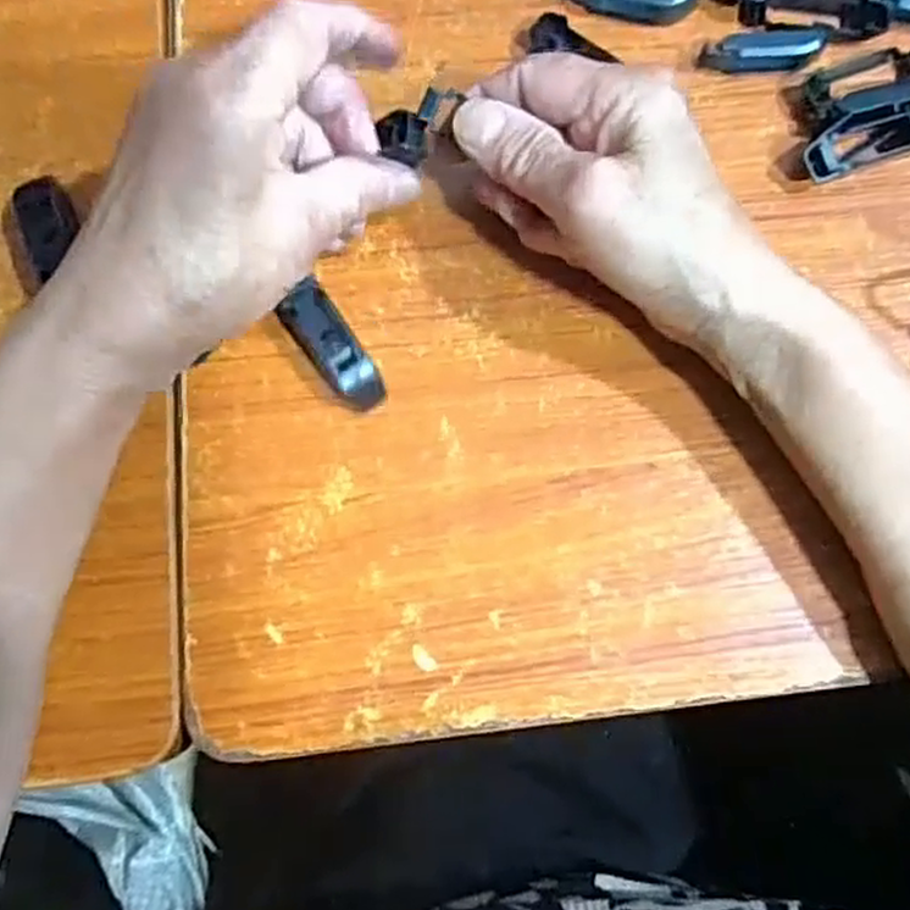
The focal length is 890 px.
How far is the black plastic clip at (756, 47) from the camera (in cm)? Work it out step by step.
Edge pixels: (699, 53), (826, 45)
Real size ~ 5.3 cm
Size in the image = sqrt((826 - 699)**2 + (53 - 45)**2) = 127 px
Depth = focal length * real size / size in the image = 890 * 5.3 / 127 = 37.1 cm
